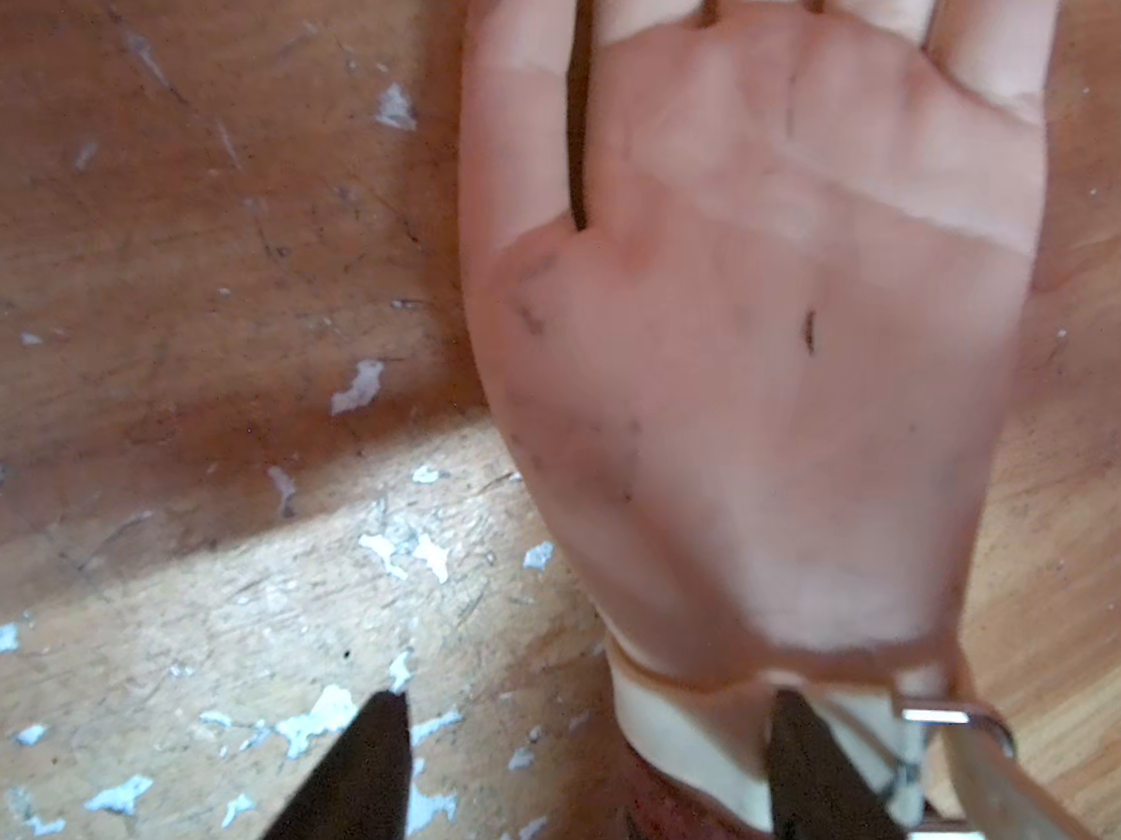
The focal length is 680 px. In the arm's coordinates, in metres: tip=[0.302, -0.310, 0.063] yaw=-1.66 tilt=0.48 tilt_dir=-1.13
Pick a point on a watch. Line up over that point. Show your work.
Watch: pixel (691, 729)
Where the gripper would land: (489, 559)
Error right in the image ≈ 0.020 m
Error up in the image ≈ -0.010 m
Image right, in the arm's axes = (cos(yaw), sin(yaw)) = (cos(-1.66), sin(-1.66)) = (-0.089, -0.996)
Image up, in the arm's axes = (-sin(yaw), cos(yaw)) = (0.996, -0.089)
Move = error right × image right + error up × image up = 0.020 × (-0.089, -0.996) + (-0.010) × (0.996, -0.089) = (-0.012, -0.019) m
New position = tip + move = (0.302, -0.310) + (-0.012, -0.019) = (0.290, -0.329) m
Distance to move = √((-0.012)² + (-0.019)²) = 0.022 m
Already lined up (within 0.02 m)? 0.022 ≥ 0.02, so no
